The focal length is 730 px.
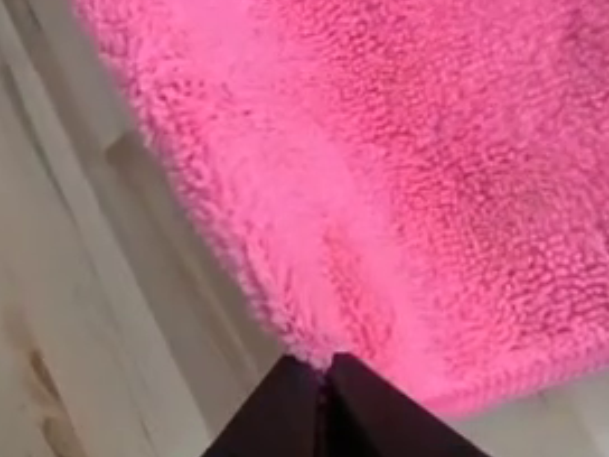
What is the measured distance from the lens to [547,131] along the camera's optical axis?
152mm

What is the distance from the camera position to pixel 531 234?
152 mm

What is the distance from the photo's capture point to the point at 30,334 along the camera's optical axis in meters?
0.22

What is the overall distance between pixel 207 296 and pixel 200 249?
0.042 feet

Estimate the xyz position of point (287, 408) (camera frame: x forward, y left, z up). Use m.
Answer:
(0.084, 0.002, -0.021)

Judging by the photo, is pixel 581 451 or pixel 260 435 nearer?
pixel 260 435

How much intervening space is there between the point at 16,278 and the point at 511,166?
0.15 meters

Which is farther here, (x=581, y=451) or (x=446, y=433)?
(x=581, y=451)

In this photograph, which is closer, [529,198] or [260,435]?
[260,435]

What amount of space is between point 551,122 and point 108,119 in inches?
4.69

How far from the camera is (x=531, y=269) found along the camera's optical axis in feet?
0.49

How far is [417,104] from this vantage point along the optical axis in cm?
16.0

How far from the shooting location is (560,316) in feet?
0.49

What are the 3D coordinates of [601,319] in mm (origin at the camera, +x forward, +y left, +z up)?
(146, -58, -18)

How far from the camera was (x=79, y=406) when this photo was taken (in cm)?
21.3

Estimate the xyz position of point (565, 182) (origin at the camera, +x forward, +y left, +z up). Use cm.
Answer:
(15.1, -5.2, 0.9)

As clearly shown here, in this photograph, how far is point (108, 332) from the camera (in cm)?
20.8

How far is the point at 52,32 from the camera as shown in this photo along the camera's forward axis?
21.3 centimetres

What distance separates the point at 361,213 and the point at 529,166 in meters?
0.04

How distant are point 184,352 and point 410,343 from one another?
73mm

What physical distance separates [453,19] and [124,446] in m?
0.15
